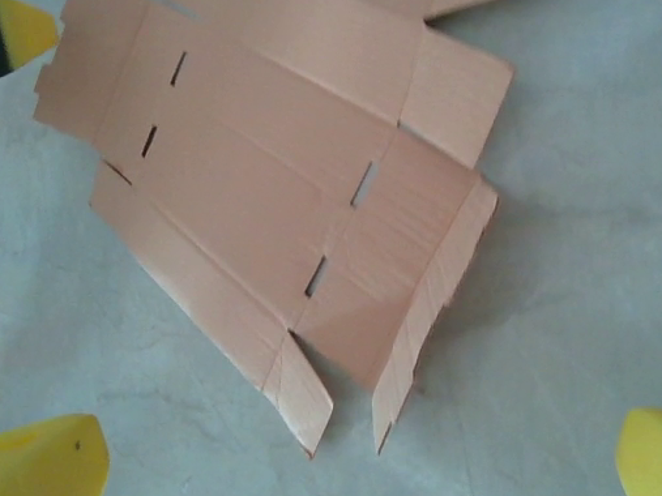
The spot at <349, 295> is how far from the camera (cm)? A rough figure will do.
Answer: ~22 cm
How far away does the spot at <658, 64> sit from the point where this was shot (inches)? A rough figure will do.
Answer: ~6 in
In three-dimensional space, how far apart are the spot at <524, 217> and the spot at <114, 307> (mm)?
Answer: ~257 mm
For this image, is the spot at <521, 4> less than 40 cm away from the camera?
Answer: yep
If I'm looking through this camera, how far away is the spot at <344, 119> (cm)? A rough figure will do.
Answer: ~22 cm
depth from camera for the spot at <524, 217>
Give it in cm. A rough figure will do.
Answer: ~18 cm
